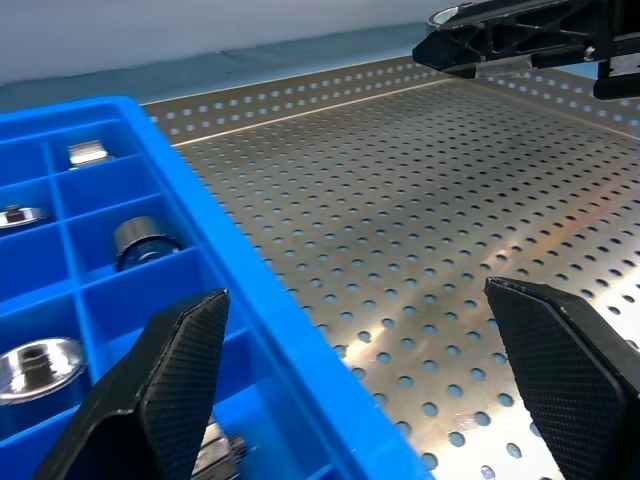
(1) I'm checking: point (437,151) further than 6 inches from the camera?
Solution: yes
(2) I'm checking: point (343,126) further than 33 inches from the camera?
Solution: no
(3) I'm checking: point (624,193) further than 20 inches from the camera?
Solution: no
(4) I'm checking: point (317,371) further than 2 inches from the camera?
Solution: yes
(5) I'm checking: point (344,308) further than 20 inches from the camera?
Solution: no
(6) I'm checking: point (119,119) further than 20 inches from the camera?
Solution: no
